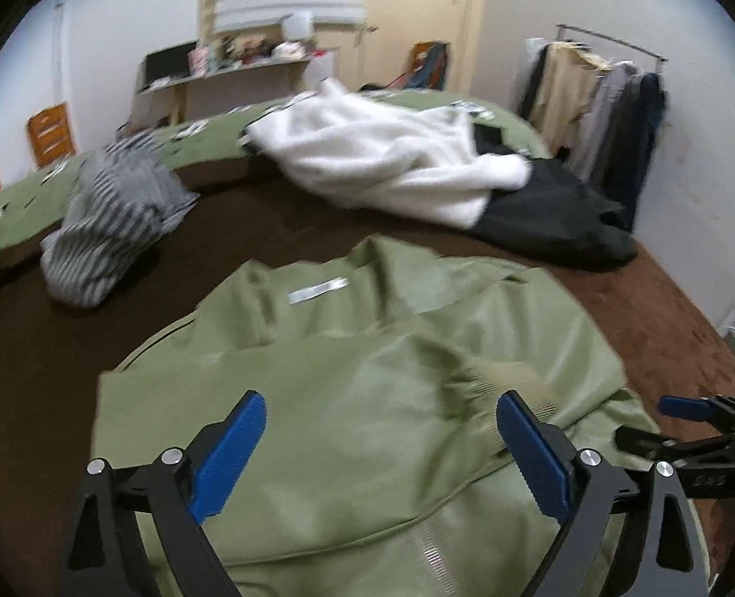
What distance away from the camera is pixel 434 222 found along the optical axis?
45.8 centimetres

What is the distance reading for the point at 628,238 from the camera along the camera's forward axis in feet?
1.450

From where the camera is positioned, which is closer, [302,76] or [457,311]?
[457,311]

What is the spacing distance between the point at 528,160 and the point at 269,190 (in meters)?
0.612

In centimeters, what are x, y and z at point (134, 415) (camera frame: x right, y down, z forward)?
(-22.0, 10.6, 20.7)

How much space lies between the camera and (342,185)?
0.439 metres

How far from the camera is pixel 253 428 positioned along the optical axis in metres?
0.096

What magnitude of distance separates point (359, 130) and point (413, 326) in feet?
1.104

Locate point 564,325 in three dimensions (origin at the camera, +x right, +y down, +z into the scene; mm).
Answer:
(221, 28, 291)

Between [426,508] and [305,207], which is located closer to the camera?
[426,508]

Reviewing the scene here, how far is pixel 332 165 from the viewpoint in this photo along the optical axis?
417 millimetres

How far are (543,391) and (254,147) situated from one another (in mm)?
610

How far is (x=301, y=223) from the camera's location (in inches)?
18.01

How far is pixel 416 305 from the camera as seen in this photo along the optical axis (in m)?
0.316

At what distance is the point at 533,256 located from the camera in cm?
42.4

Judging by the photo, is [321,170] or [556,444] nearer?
[556,444]

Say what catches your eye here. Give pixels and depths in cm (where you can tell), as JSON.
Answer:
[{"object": "clothes rack", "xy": [604, 101]}, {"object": "brown bedcover", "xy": [28, 360]}, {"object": "light green jacket", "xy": [356, 379], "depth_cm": 23.1}]

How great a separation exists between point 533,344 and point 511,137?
71.4 cm
